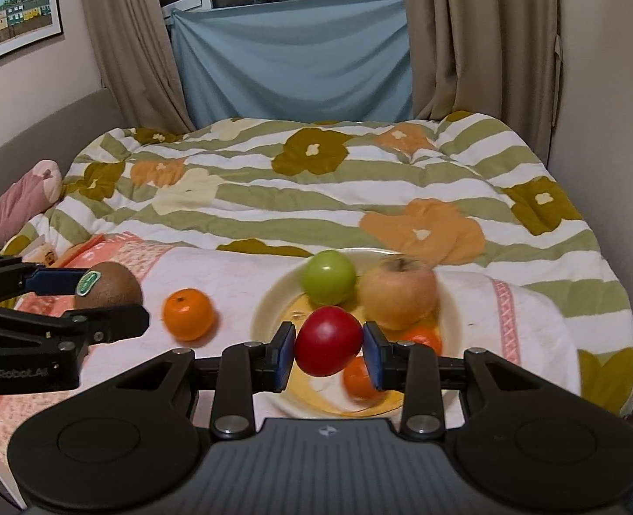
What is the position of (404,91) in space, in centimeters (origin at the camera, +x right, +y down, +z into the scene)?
(39.5, -74.8, 130.4)

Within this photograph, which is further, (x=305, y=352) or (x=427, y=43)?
(x=427, y=43)

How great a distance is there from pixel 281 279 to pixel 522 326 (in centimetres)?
25.6

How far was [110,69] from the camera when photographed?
4.140 ft

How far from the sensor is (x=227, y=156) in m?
1.093

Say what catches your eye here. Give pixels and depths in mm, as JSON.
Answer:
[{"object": "yellow apple", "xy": [398, 291], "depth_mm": 268}, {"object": "red fruit", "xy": [328, 341], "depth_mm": 132}, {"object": "green apple", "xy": [328, 277], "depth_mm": 314}]

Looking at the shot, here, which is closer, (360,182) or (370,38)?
(360,182)

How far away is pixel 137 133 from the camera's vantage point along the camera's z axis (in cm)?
130.4

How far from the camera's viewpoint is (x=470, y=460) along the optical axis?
0.044 m

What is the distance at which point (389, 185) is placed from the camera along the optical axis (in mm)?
802

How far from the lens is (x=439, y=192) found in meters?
0.767

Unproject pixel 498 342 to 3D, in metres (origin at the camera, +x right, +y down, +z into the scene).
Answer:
(0.178, 0.084, 0.278)

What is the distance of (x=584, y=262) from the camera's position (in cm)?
48.8

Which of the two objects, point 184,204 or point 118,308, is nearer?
point 118,308

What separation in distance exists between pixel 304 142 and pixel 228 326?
0.816 meters

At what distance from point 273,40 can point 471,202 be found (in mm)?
1175

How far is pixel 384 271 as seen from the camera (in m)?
0.280

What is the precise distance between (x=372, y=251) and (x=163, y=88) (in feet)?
5.002
